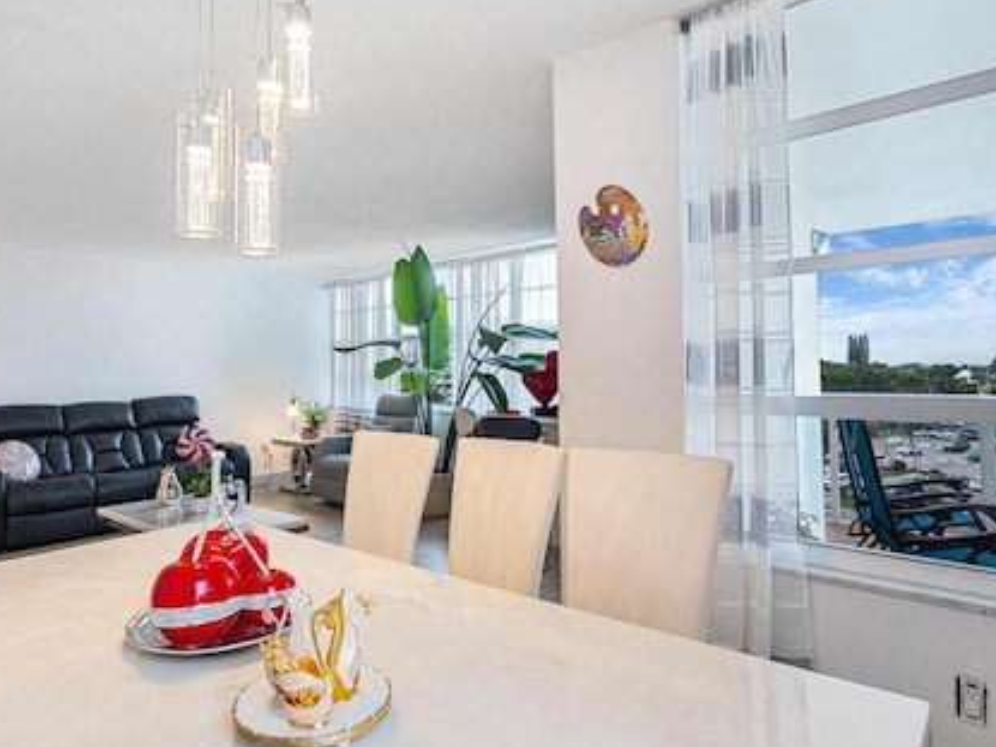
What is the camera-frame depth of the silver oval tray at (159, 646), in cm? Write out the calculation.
Edges: (127, 621), (261, 643)
Physical size across the line of sight ≈ 24.5 cm
Size in pixels = √((261 − 127)² + (643 − 621)²) = 136 px
Focal length ≈ 670 px
Depth = focal length × physical size / size in pixels = 670 × 24.5 / 136 = 120.7 cm
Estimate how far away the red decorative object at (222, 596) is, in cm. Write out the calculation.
Edges: (152, 587), (294, 586)
Physical size across the line of sight ≈ 25.5 cm
Size in pixels = √((294 − 152)² + (587 − 586)²) = 142 px
Depth = focal length × physical size / size in pixels = 670 × 25.5 / 142 = 120.3 cm
